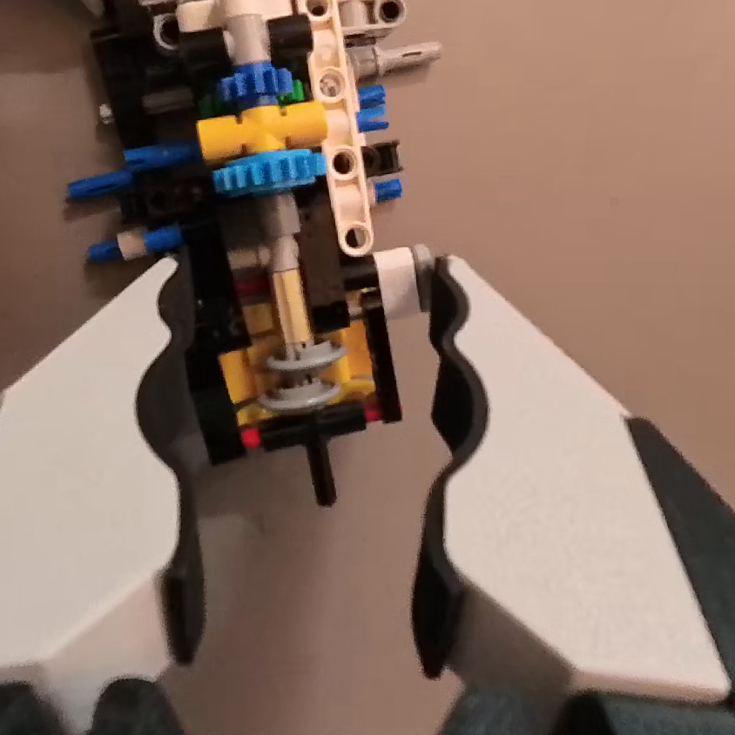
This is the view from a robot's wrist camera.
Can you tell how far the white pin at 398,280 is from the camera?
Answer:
around 15.3 cm
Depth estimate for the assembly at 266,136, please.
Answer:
around 12.8 cm
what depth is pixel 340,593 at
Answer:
around 20.9 cm
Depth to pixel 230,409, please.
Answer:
around 15.7 cm
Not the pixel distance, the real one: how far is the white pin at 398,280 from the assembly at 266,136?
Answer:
around 4.3 cm
